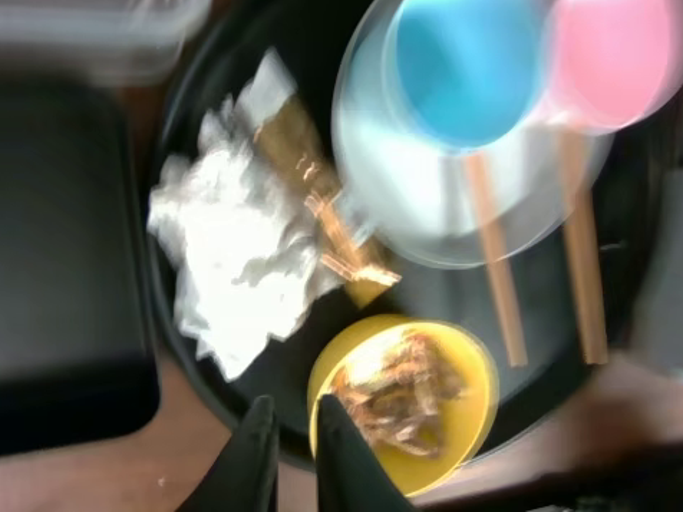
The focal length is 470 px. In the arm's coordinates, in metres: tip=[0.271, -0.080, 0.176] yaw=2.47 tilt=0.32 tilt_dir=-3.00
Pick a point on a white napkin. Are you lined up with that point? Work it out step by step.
White napkin: pixel (236, 261)
Where the gripper would land: (231, 250)
Offset right in the image ~ 0.003 m
Offset up in the image ~ -0.007 m
Image right, in the arm's axes = (cos(yaw), sin(yaw)) = (cos(2.47), sin(2.47)) = (-0.783, 0.622)
Image up, in the arm's axes = (-sin(yaw), cos(yaw)) = (-0.622, -0.783)
Move = offset right * image right + offset up * image up = 0.003 * (-0.783, 0.622) + (-0.007) * (-0.622, -0.783) = (0.002, 0.007) m
Goal = tip + move = (0.271, -0.080) + (0.002, 0.007) = (0.273, -0.073) m
Distance to move = sqrt(0.002**2 + 0.007**2) = 0.007 m
Lined up (within 0.02 m)? 0.007 < 0.02, so yes
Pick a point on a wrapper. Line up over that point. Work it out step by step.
Wrapper: pixel (322, 197)
Where the gripper would land: (231, 250)
Offset right in the image ~ 0.048 m
Offset up in the image ~ 0.028 m
Image right, in the arm's axes = (cos(yaw), sin(yaw)) = (cos(2.47), sin(2.47)) = (-0.783, 0.622)
Image up, in the arm's axes = (-sin(yaw), cos(yaw)) = (-0.622, -0.783)
Move = offset right * image right + offset up * image up = 0.048 * (-0.783, 0.622) + 0.028 * (-0.622, -0.783) = (-0.055, 0.008) m
Goal = tip + move = (0.271, -0.080) + (-0.055, 0.008) = (0.216, -0.072) m
Distance to move = sqrt((-0.055)**2 + 0.008**2) = 0.056 m
Lined up already (within 0.02 m)? 0.056 >= 0.02, so no
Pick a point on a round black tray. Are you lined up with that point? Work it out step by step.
Round black tray: pixel (436, 296)
Where the gripper would land: (231, 250)
Offset right in the image ~ 0.144 m
Offset up in the image ~ -0.046 m
Image right, in the arm's axes = (cos(yaw), sin(yaw)) = (cos(2.47), sin(2.47)) = (-0.783, 0.622)
Image up, in the arm's axes = (-sin(yaw), cos(yaw)) = (-0.622, -0.783)
Move = offset right * image right + offset up * image up = 0.144 * (-0.783, 0.622) + (-0.046) * (-0.622, -0.783) = (-0.084, 0.126) m
Goal = tip + move = (0.271, -0.080) + (-0.084, 0.126) = (0.187, 0.046) m
Distance to move = sqrt((-0.084)**2 + 0.126**2) = 0.151 m
Lined up (within 0.02 m)? 0.151 >= 0.02, so no
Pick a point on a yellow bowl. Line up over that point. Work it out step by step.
Yellow bowl: pixel (406, 397)
Where the gripper would land: (231, 250)
Offset right in the image ~ 0.114 m
Offset up in the image ~ -0.107 m
Image right, in the arm's axes = (cos(yaw), sin(yaw)) = (cos(2.47), sin(2.47)) = (-0.783, 0.622)
Image up, in the arm's axes = (-sin(yaw), cos(yaw)) = (-0.622, -0.783)
Move = offset right * image right + offset up * image up = 0.114 * (-0.783, 0.622) + (-0.107) * (-0.622, -0.783) = (-0.023, 0.155) m
Goal = tip + move = (0.271, -0.080) + (-0.023, 0.155) = (0.248, 0.075) m
Distance to move = sqrt((-0.023)**2 + 0.155**2) = 0.157 m
Lined up already (within 0.02 m)? 0.157 >= 0.02, so no
